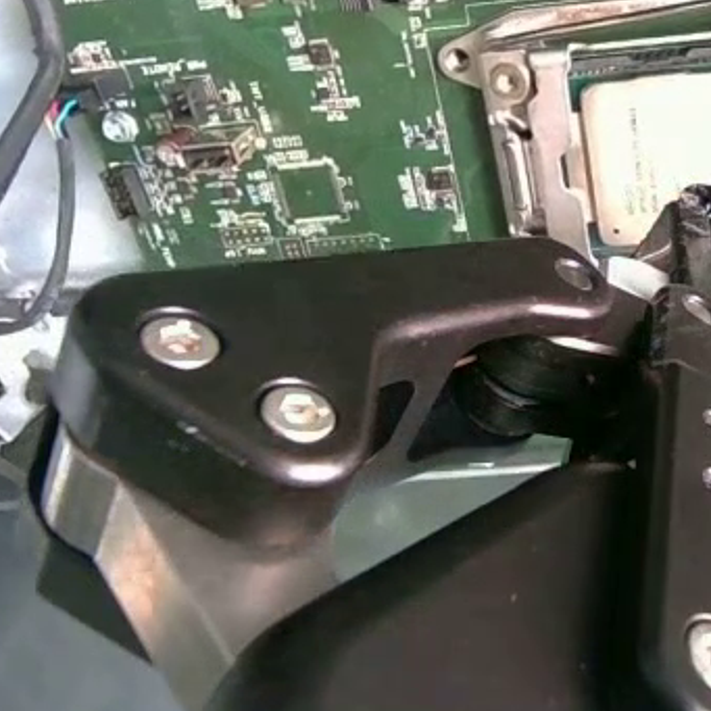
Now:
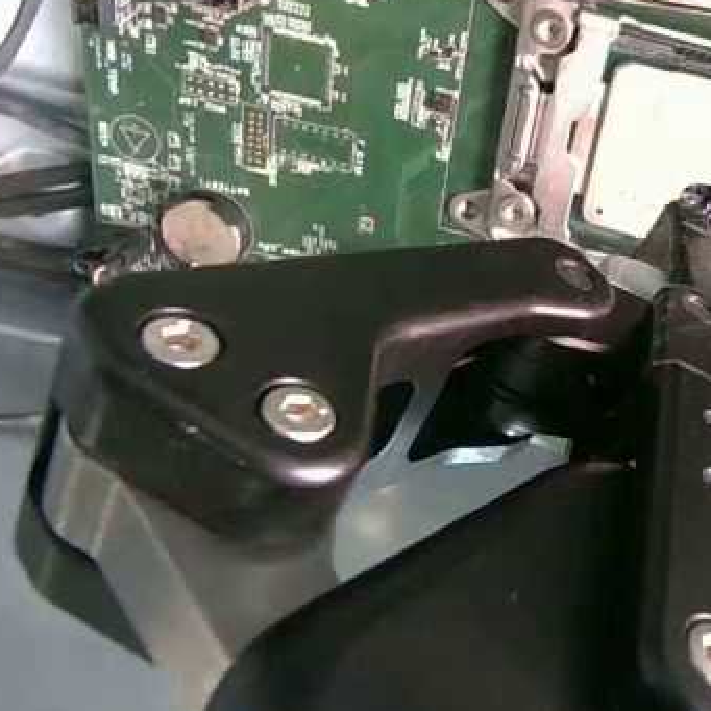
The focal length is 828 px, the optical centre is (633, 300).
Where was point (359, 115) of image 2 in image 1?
[375, 216]
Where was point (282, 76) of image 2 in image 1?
[299, 204]
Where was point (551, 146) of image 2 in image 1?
[550, 187]
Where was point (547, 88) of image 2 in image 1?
[526, 135]
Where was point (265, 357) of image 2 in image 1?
on the gripper
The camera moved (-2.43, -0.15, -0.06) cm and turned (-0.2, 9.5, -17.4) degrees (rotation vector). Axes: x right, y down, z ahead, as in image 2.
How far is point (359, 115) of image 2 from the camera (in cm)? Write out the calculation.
In image 1: (375, 216)
Lens distortion: small
With the camera's turn undone = (375, 216) rotated by (0.2, -9.5, 17.4) degrees = (258, 108)
Shift in x = 258 − 359 = -101 px
Pixels from centre = 258 − 633 = -375 px
Depth = (focal length × move right − pixels from centre × move ahead) / shift = (828 × (-2.43) − (-375) × (-0.06)) / (-101) = (-2012.04 − 22.5) / (-101) = -2034.54 / (-101) = 20.1 cm
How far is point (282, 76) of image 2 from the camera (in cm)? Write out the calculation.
In image 1: (299, 204)
Lens distortion: small
With the camera's turn undone = (299, 204) rotated by (0.2, -9.5, 17.4) degrees = (178, 68)
Shift in x = 178 − 282 = -104 px
Pixels from centre = 178 − 633 = -455 px
Depth = (focal length × move right − pixels from centre × move ahead) / shift = (828 × (-2.43) − (-455) × (-0.06)) / (-104) = (-2012.04 − 27.3) / (-104) = -2039.34 / (-104) = 19.6 cm
